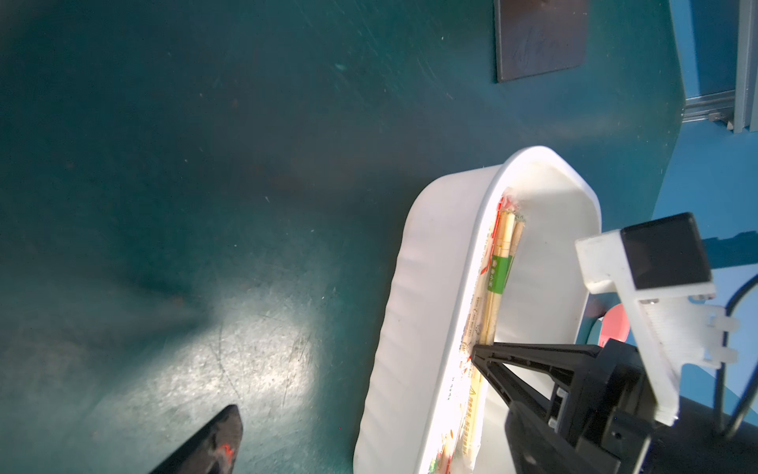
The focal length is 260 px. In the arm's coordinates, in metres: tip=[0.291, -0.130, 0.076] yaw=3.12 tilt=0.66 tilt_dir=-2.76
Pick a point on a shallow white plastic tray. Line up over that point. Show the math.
Shallow white plastic tray: pixel (454, 209)
Spot straight below the gripper: (309, 324)
Error right in the picture ≈ 0.063 m
Error up in the picture ≈ 0.058 m
Picture right, in the arm's axes = (cos(yaw), sin(yaw)) = (cos(3.12), sin(3.12)) = (-1.000, 0.022)
Picture up, in the arm's axes = (-sin(yaw), cos(yaw)) = (-0.022, -1.000)
Move = error right × picture right + error up × picture up = 0.063 × (-1.000, 0.022) + 0.058 × (-0.022, -1.000) = (-0.064, -0.057) m
Goal = tip + move = (0.291, -0.130) + (-0.064, -0.057) = (0.227, -0.187) m
Length of the move = √((-0.064)² + (-0.057)²) = 0.086 m
Lined up before the move (within 0.02 m)? 0.086 ≥ 0.02, so no
